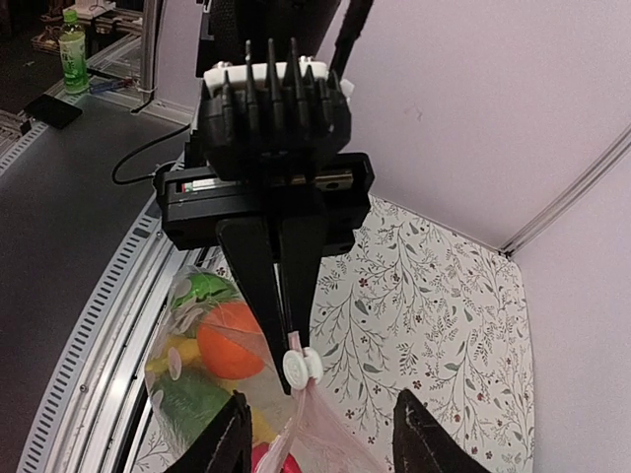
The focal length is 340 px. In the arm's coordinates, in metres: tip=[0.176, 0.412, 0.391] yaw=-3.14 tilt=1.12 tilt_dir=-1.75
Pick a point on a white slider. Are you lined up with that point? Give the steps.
White slider: at (304, 368)
Spot straight below the gripper: (221, 436)
Gap right in the image: about 0.002 m
Gap up in the image: about 0.019 m
Image right, in the arm's axes = (cos(yaw), sin(yaw)) = (cos(-3.14), sin(-3.14)) = (-1.000, -0.002)
Image up, in the arm's axes = (-sin(yaw), cos(yaw)) = (0.002, -1.000)
Move = gap right * image right + gap up * image up = 0.002 * (-1.000, -0.002) + 0.019 * (0.002, -1.000) = (-0.002, -0.019) m
New position = tip + move = (0.176, 0.412) + (-0.002, -0.019) = (0.174, 0.393) m
Length of the move = sqrt((-0.002)^2 + (-0.019)^2) = 0.019 m
Lined up (within 0.02 m)? 0.019 < 0.02, so yes
